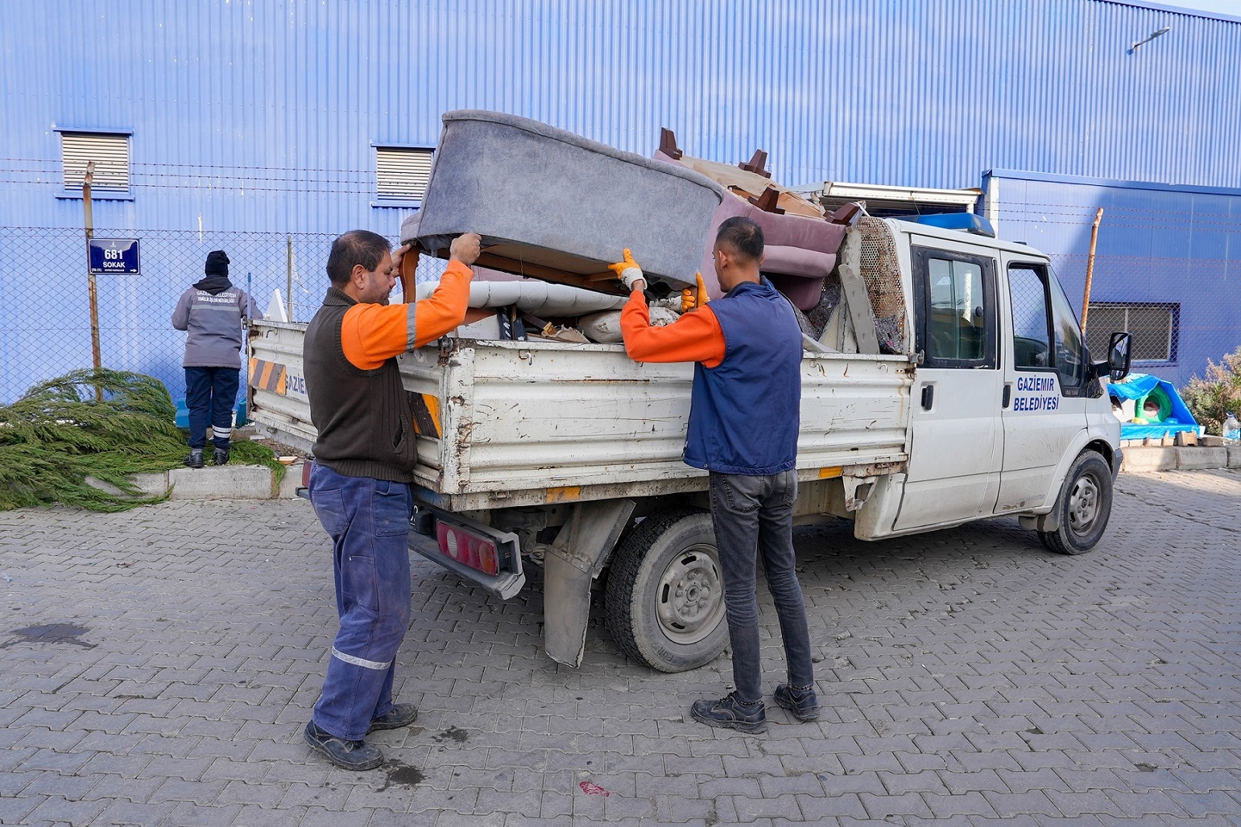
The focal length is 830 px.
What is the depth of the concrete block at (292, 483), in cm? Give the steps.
Endpoints: (291, 464), (290, 498)
True size ≈ 29.8 cm
Apparent size = √((291 - 290)² + (498 - 464)²) = 34 px
Depth = focal length · true size / apparent size = 830 · 29.8 / 34 = 727.5 cm
